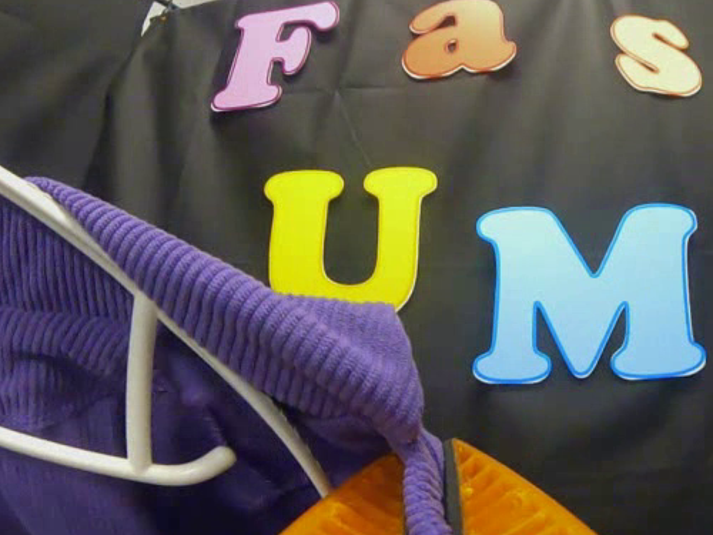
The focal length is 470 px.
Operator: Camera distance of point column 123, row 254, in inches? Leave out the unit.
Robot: 4.2
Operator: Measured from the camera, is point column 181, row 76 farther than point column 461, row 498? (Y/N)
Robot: Y
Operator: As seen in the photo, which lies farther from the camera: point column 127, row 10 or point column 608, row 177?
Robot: point column 127, row 10
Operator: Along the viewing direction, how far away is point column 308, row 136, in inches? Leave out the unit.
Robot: 34.8
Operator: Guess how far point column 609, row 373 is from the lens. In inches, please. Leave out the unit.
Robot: 23.5
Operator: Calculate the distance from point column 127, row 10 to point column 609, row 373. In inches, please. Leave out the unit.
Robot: 61.6
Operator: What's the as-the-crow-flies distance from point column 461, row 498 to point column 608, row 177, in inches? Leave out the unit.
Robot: 28.4
